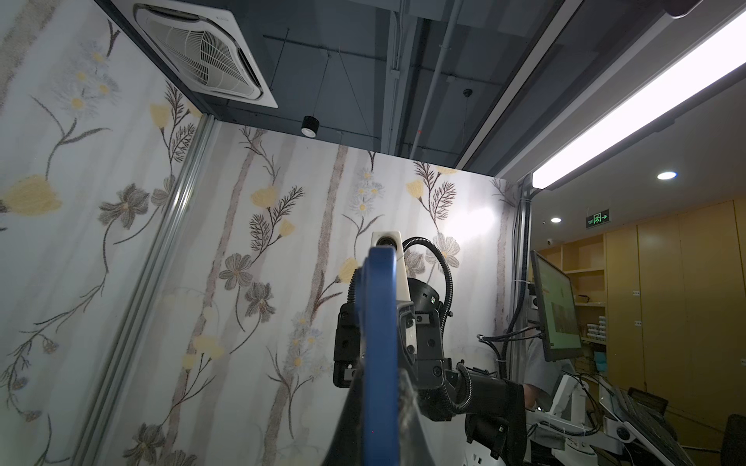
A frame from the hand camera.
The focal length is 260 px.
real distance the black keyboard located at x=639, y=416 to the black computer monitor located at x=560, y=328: 9 inches
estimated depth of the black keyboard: 23 inches
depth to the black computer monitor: 26 inches
